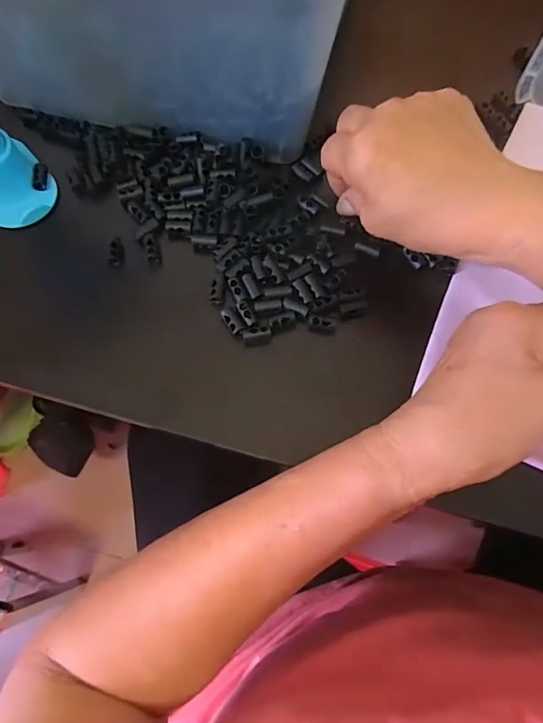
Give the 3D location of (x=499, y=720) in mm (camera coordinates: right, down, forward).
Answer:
(108, 170, 209)

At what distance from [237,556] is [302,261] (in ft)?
0.614

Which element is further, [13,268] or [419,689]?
[13,268]

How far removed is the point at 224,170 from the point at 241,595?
0.881 ft

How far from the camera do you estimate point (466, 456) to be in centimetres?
19.9

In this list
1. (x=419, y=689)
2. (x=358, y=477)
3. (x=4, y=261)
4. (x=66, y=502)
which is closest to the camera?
(x=358, y=477)

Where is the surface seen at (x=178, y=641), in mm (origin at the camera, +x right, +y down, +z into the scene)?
(-46, 140, 221)

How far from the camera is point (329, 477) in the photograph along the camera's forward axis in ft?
0.704

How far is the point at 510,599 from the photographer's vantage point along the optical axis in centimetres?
36.9

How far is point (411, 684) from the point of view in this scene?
0.776 ft

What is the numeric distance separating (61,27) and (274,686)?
43.1cm

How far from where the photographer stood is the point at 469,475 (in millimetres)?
200

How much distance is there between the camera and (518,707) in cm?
21.6

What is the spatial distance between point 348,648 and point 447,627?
7.7 cm

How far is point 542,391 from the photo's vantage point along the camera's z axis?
196mm

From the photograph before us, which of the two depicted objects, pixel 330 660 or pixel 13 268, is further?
pixel 13 268

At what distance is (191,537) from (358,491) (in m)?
0.094

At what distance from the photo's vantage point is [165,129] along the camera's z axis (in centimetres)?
32.6

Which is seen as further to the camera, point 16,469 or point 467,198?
point 16,469

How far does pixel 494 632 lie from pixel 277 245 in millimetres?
299

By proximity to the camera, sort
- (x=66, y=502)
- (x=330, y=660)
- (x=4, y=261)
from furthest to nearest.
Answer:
(x=66, y=502) > (x=4, y=261) > (x=330, y=660)

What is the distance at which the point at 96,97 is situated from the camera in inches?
12.71

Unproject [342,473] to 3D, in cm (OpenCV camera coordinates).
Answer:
(3.4, 5.4, 21.2)
